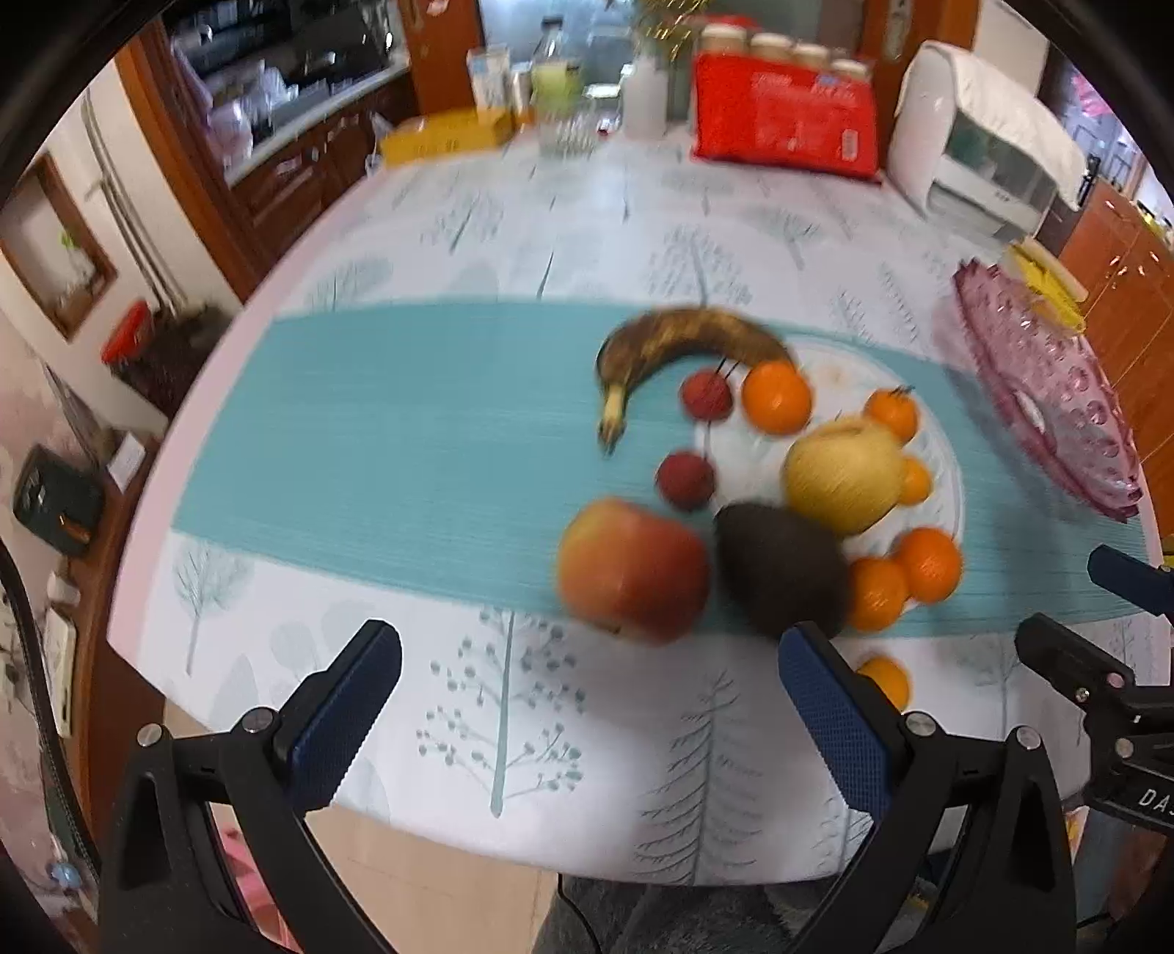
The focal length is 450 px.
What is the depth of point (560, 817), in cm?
17.6
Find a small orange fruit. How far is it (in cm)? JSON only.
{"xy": [776, 395], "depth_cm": 23.6}
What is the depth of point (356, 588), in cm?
22.9
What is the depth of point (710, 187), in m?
0.41
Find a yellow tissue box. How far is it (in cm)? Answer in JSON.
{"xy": [458, 130], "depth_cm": 45.3}
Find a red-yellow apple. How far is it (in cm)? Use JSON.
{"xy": [633, 571], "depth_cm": 16.7}
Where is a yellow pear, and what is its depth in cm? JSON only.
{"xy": [841, 475], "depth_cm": 18.3}
